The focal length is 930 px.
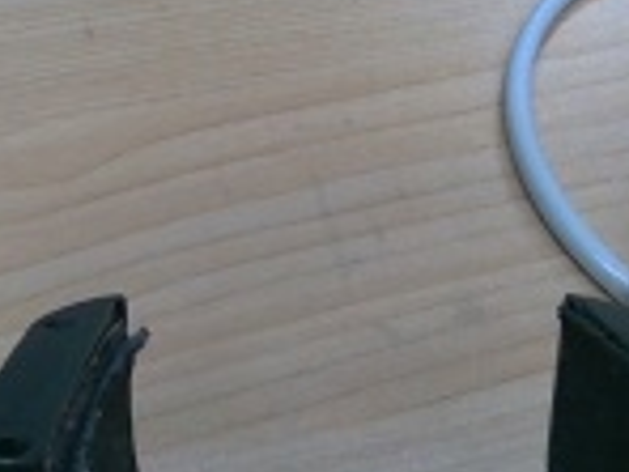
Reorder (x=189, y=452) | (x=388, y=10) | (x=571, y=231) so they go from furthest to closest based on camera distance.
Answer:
(x=388, y=10)
(x=571, y=231)
(x=189, y=452)

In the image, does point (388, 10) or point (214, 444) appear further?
point (388, 10)

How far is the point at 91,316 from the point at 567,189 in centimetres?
12.6

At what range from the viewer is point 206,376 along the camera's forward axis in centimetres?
16.8

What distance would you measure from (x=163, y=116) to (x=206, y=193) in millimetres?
25

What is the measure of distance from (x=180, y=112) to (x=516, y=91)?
73 mm

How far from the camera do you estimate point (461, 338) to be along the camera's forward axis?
17.4cm

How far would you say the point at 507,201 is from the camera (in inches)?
7.65

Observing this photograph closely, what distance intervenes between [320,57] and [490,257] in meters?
0.066

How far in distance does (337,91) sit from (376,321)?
0.061 meters

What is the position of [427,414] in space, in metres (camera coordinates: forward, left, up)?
(0.164, -0.020, -0.032)

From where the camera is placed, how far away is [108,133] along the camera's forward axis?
0.205m

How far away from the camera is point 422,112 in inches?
8.23

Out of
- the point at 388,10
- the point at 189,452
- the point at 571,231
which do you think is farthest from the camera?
the point at 388,10

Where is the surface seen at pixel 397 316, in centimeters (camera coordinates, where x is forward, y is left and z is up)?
(17.7, -1.5, -1.6)

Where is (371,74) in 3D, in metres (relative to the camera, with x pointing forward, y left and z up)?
(0.216, -0.013, 0.036)

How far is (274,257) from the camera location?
0.606ft

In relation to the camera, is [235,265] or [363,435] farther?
[235,265]

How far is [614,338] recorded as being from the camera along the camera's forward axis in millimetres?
94

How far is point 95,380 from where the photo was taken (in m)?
0.088

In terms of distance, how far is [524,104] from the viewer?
203 millimetres

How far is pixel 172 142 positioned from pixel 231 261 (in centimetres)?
3.5
